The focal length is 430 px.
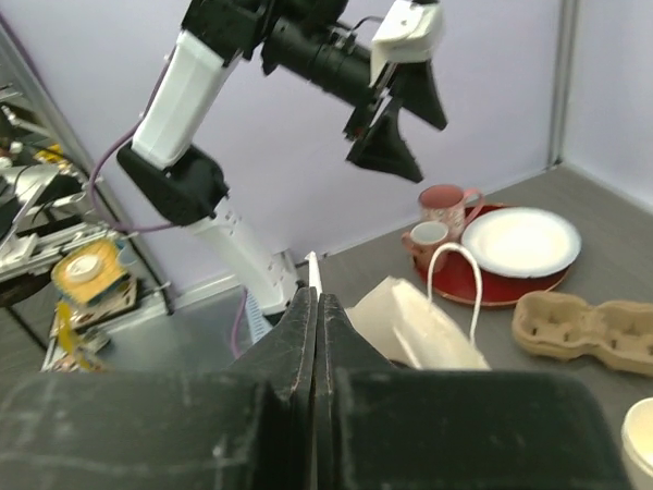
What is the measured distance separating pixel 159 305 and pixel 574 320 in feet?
2.755

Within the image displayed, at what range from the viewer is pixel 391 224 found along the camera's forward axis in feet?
3.513

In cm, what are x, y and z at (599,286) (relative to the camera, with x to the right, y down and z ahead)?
(47.6, 7.3, 73.8)

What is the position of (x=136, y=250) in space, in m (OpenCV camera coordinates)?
(-0.400, 0.013, 0.895)

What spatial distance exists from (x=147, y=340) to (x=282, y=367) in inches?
36.98

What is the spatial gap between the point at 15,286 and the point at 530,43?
1.659 metres

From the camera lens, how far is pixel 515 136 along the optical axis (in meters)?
1.040

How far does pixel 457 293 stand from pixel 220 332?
48.2 cm

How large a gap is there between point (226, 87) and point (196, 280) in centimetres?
44.5

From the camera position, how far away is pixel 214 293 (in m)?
0.983

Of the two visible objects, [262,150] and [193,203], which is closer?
[193,203]

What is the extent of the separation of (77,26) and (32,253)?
0.902 m

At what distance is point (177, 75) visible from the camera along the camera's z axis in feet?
1.453

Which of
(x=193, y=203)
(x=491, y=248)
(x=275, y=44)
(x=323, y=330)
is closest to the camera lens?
(x=323, y=330)

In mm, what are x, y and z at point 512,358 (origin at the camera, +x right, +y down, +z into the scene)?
(295, 181, 674)

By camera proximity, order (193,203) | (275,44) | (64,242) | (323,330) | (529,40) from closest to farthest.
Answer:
(323,330) < (275,44) < (193,203) < (529,40) < (64,242)

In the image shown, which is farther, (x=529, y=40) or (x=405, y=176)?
(x=529, y=40)

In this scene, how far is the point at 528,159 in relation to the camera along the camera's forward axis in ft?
3.573

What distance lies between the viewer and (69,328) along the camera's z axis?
0.718 metres

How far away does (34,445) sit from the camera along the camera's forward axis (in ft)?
0.100

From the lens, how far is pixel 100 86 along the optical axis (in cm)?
71.9

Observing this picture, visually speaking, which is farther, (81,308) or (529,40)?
(81,308)

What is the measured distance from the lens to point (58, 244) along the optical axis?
131.8 cm
